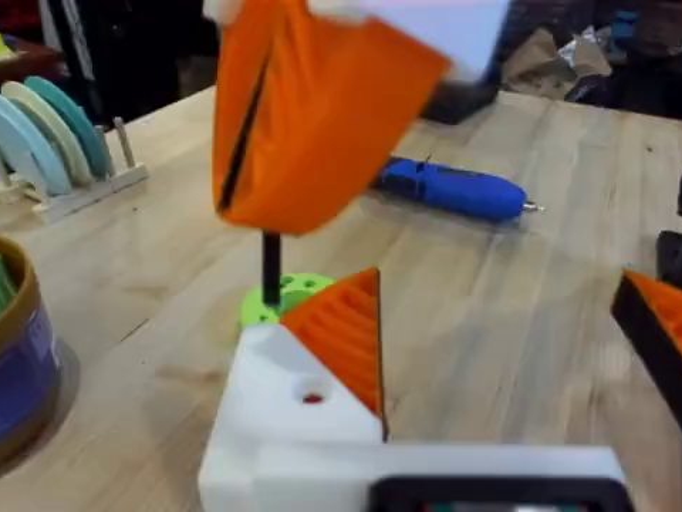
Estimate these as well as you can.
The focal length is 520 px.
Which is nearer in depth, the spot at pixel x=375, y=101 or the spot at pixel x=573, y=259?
Of the spot at pixel x=375, y=101 and the spot at pixel x=573, y=259, the lower depth value goes to the spot at pixel x=375, y=101.
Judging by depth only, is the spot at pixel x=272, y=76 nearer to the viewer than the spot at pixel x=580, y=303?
Yes.
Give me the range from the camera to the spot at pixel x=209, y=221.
From where the picture was taken, the spot at pixel x=209, y=221 is about 0.547 metres away.
